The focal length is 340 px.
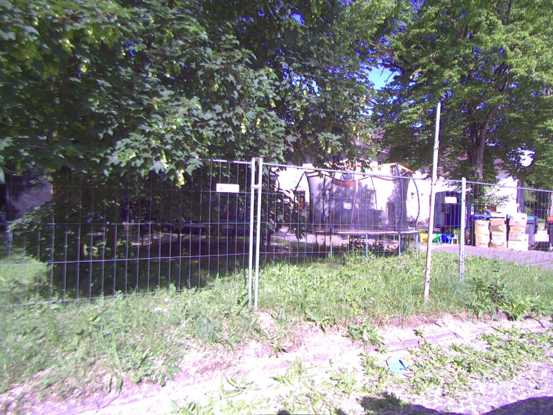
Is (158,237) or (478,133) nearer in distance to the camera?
(158,237)

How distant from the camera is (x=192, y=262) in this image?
8.10m

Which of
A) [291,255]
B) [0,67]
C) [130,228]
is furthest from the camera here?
[130,228]

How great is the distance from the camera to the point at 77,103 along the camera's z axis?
2788 mm

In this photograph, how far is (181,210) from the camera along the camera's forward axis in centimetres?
535

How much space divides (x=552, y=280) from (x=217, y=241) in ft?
30.7

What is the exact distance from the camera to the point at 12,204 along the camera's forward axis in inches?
412

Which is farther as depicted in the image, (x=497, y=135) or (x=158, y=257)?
(x=497, y=135)

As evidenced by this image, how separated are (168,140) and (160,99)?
398 millimetres

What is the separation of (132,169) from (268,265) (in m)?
4.79

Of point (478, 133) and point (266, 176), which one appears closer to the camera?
point (266, 176)

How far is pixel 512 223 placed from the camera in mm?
14108

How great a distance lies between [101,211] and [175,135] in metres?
2.45

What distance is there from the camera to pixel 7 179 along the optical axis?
324 cm

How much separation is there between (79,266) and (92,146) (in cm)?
349

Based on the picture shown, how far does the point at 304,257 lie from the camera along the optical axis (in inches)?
364

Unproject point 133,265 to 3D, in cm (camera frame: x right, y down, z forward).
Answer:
(-260, 102, 636)

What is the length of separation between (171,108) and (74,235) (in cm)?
264

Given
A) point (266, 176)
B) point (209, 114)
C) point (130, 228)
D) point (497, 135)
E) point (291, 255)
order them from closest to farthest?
point (209, 114) < point (266, 176) < point (291, 255) < point (130, 228) < point (497, 135)

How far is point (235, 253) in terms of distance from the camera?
9.65 m

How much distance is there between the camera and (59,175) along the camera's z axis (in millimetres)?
4543

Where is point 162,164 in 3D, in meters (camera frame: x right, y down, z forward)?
(-0.99, -0.36, 3.03)

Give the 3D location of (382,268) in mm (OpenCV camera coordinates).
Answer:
(2061, 1135, 6479)
